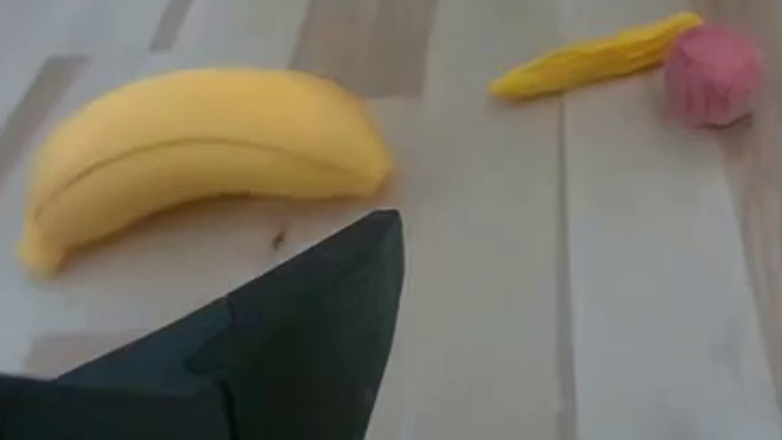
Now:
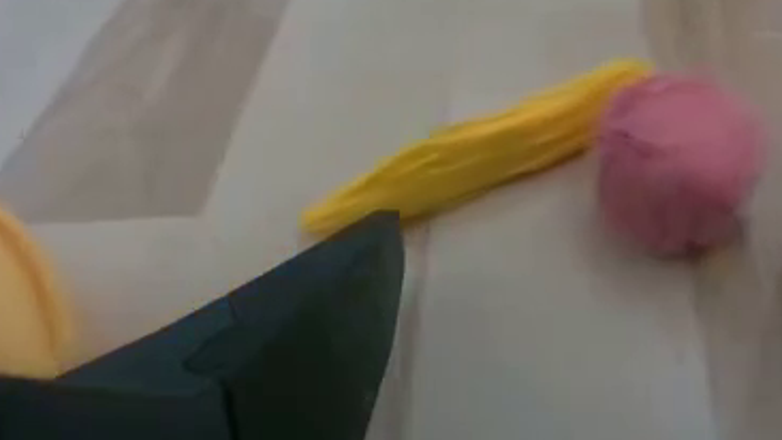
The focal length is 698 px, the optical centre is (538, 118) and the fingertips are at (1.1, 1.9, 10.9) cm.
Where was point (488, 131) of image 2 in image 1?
[599, 48]
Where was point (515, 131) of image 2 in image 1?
[617, 49]
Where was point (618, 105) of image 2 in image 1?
[682, 35]
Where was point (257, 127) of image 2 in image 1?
[444, 39]
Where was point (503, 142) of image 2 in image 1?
[608, 54]
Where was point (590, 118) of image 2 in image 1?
[664, 45]
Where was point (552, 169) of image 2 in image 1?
[636, 73]
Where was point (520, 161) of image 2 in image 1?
[619, 66]
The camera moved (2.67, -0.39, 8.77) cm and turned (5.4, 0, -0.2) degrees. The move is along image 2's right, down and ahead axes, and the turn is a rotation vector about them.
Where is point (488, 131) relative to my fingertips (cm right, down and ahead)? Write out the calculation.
Match in image 1: (599, 48)
Lens distortion: small
Without the rotation = (599, 48) rotated by (-5.4, 0, 0.2) degrees = (599, 114)
Parallax in x = 599 − 488 = 111 px
Pixels from centre = 599 − 538 = 61 px
Depth = (focal length × move right − pixels from centre × move ahead) ÷ parallax = (698 × 2.67 − 61 × 8.77) ÷ 111 = (1863.66 − 534.97) ÷ 111 = 1328.69 ÷ 111 = 12.0 cm
Right of the camera = (x − centre x) × depth ÷ focal length = (488 − 538) × 12.0 ÷ 698 = -0.9 cm
Down from the camera = (y − centre y) × depth ÷ focal length = (131 − 118) × 12.0 ÷ 698 = 0.2 cm
Offset = (right, down, depth) − fingertips = (-0.9, 0.2, 12.0) − (1.1, 1.9, 10.9) = (-2.0, -1.7, 1.1) cm
Between the fingers? maybe
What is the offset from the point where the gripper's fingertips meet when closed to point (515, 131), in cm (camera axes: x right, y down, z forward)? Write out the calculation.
Match in image 1: (617, 49)
Lens distortion: small
Without the rotation = (617, 49) rotated by (-5.4, 0, 0.2) degrees = (617, 115)
Parallax in x = 617 − 515 = 102 px
Pixels from centre = 617 − 538 = 79 px
Depth = (focal length × move right − pixels from centre × move ahead) ÷ parallax = (698 × 2.67 − 79 × 8.77) ÷ 102 = (1863.66 − 692.83) ÷ 102 = 1170.83 ÷ 102 = 11.5 cm
Right of the camera = (x − centre x) × depth ÷ focal length = (515 − 538) × 11.5 ÷ 698 = -0.4 cm
Down from the camera = (y − centre y) × depth ÷ focal length = (131 − 118) × 11.5 ÷ 698 = 0.2 cm
Offset = (right, down, depth) − fingertips = (-0.4, 0.2, 11.5) − (1.1, 1.9, 10.9) = (-1.5, -1.7, 0.6) cm
Between the fingers? maybe
